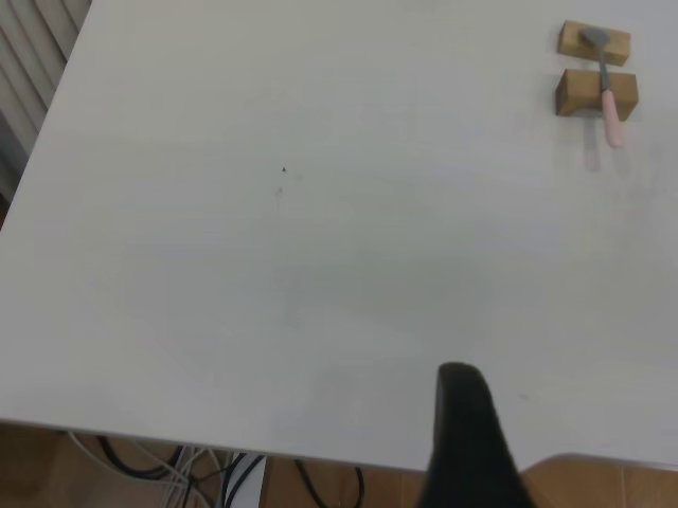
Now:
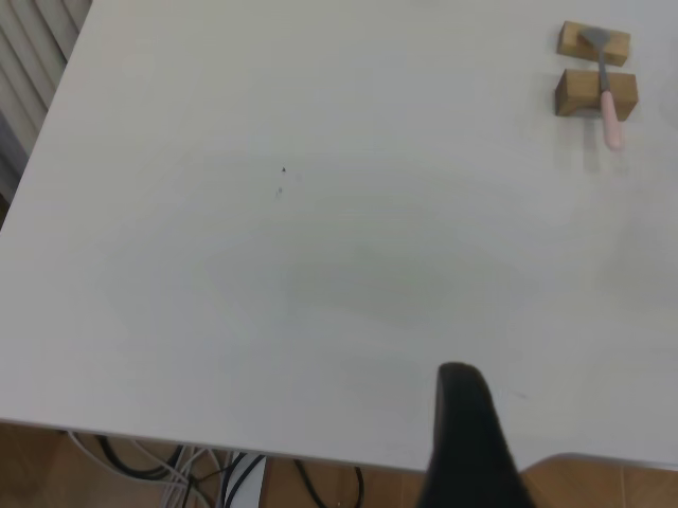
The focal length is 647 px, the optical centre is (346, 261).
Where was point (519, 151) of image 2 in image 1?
[519, 151]
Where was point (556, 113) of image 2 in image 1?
[557, 113]
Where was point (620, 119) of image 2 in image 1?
[621, 118]
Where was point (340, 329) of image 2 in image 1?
[340, 329]
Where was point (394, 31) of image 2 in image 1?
[394, 30]
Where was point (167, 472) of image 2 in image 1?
[168, 472]
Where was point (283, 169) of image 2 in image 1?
[283, 169]
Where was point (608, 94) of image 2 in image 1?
[609, 93]
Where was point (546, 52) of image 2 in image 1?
[546, 52]
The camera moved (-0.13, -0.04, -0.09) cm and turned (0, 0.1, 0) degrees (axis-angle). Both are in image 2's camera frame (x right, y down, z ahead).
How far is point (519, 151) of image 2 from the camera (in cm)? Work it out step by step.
Same point in image 1: (519, 151)
Lens distortion: small
With the camera's turn undone = (519, 151) rotated by (0, -0.1, 0) degrees = (518, 151)
Disparity in x = 518 - 519 = -1 px, too small to triangulate
Estimated depth ~ 57.6 cm
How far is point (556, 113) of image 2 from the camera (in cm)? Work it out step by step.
Same point in image 1: (557, 113)
Lens distortion: small
With the camera's turn undone = (557, 113) rotated by (0, -0.1, 0) degrees = (556, 113)
Disparity in x = 556 - 556 = 0 px, too small to triangulate
Estimated depth ~ 59.3 cm
